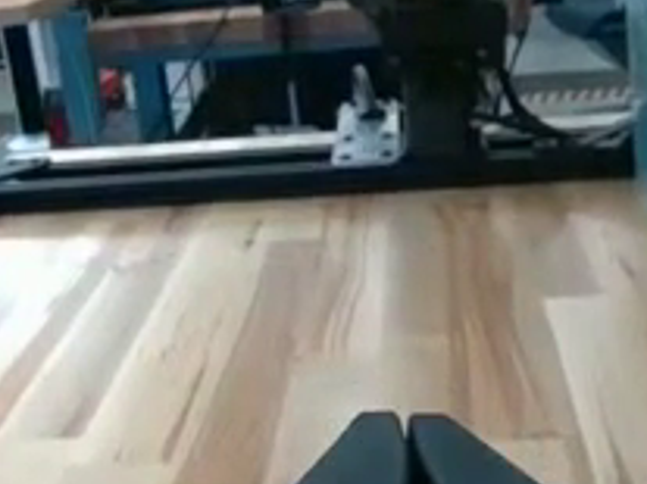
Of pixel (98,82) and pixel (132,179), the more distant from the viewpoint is pixel (98,82).
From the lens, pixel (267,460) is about 430 millimeters away.
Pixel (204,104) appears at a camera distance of 2039 millimeters.
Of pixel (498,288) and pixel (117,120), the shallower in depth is pixel (498,288).
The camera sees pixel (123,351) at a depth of 543 millimeters.
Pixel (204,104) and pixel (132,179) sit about 1276 millimeters from each other.
